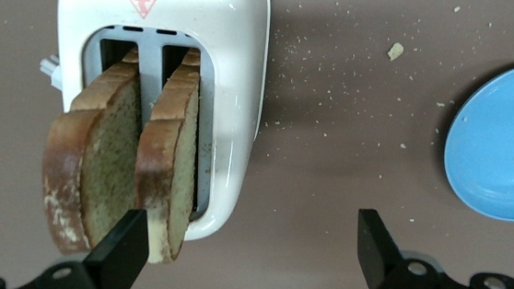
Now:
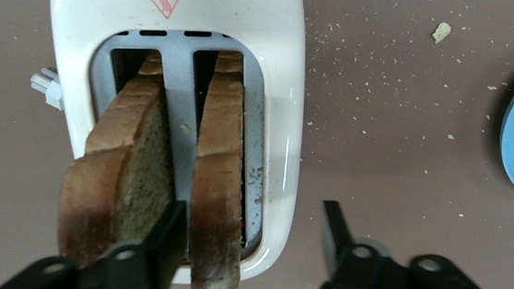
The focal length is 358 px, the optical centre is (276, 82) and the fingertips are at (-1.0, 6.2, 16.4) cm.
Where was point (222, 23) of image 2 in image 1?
[184, 25]
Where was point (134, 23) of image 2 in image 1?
[119, 20]
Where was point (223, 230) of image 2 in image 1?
[158, 170]
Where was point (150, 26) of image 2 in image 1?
[130, 23]
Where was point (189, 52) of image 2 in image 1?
[159, 45]
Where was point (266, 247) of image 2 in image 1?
[212, 210]
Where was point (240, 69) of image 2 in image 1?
[199, 63]
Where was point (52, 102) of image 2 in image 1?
[56, 84]
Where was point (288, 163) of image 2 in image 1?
[235, 143]
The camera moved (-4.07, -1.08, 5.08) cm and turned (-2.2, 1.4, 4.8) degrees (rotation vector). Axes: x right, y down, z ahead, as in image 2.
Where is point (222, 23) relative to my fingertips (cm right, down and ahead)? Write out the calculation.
Same point in image 1: (184, 25)
Lens distortion: small
With the camera's turn undone = (184, 25) rotated by (2.2, -1.4, -4.8) degrees = (169, 19)
Shift in x = 169 - 222 = -53 px
Pixels from centre = 169 - 276 = -107 px
Depth = (focal length · move right - pixels from centre · move ahead) / shift = (358 · (-4.07) - (-107) · 5.08) / (-53) = (-1457.06 - (-543.56)) / (-53) = -913.5 / (-53) = 17.2 cm
Right of the camera = (x - centre x) · depth / focal length = (222 - 276) · 17.2 / 358 = -2.6 cm
Down from the camera = (y - centre y) · depth / focal length = (23 - 82) · 17.2 / 358 = -2.8 cm
Offset = (right, down, depth) - fingertips = (-2.6, -2.8, 17.2) - (-1.0, 6.2, 16.4) = (-1.6, -9.0, 0.8) cm
Between the fingers? no
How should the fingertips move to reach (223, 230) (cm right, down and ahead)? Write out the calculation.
Same point in image 1: (158, 170)
Lens distortion: small
With the camera's turn undone = (158, 170) rotated by (2.2, -1.4, -4.8) degrees = (157, 166)
Shift in x = 157 - 223 = -66 px
Pixels from centre = 157 - 276 = -119 px
Depth = (focal length · move right - pixels from centre · move ahead) / shift = (358 · (-4.07) - (-119) · 5.08) / (-66) = (-1457.06 - (-604.52)) / (-66) = -852.54 / (-66) = 12.9 cm
Right of the camera = (x - centre x) · depth / focal length = (223 - 276) · 12.9 / 358 = -1.9 cm
Down from the camera = (y - centre y) · depth / focal length = (230 - 82) · 12.9 / 358 = 5.3 cm
Offset = (right, down, depth) - fingertips = (-1.9, 5.3, 12.9) - (-1.0, 6.2, 16.4) = (-0.9, -0.9, -3.5) cm
Between the fingers? maybe
